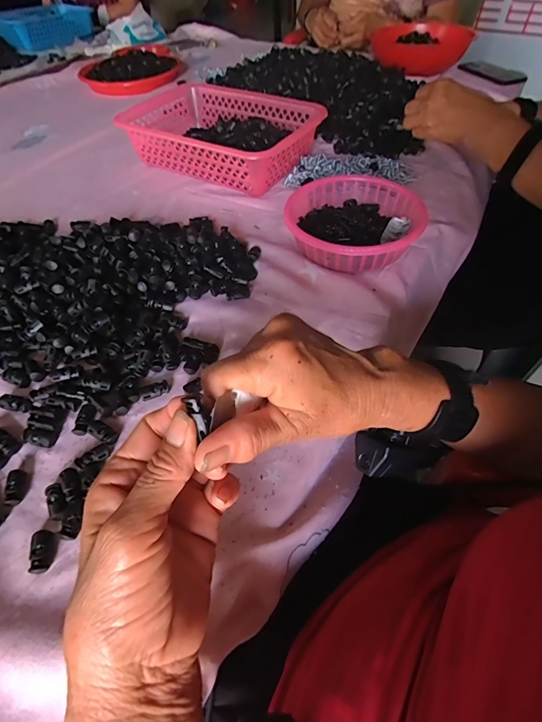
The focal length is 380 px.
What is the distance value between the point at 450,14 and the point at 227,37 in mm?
615

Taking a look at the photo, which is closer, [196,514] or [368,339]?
[196,514]

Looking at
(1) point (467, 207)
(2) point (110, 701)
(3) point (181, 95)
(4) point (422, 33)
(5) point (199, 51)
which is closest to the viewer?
(2) point (110, 701)

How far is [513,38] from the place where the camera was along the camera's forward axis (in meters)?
1.49

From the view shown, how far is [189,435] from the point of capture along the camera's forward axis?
18.8 cm

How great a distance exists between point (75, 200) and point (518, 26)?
1881 millimetres

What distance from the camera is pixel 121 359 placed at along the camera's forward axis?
14.94 inches

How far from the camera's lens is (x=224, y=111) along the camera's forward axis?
0.68 m

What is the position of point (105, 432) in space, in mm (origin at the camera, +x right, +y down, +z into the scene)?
(-145, 63, 333)

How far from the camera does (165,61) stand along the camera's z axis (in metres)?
0.89

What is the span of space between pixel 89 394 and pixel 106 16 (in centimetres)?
152.2

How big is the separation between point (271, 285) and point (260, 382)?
0.875 feet

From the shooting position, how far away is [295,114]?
623 mm

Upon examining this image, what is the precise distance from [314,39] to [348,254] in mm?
973

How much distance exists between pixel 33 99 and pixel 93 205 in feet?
1.70

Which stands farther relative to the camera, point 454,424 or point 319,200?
point 319,200

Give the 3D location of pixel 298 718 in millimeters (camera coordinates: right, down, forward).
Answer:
(15, 196, 210)

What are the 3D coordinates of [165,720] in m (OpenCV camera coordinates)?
(-0.045, 0.153, 0.163)

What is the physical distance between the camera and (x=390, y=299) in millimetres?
428

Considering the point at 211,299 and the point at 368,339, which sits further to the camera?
the point at 211,299

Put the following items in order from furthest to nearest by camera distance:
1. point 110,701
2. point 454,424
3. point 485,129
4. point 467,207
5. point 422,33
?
point 422,33, point 467,207, point 485,129, point 454,424, point 110,701

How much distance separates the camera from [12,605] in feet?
0.84

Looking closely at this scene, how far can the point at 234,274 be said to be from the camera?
1.489 ft
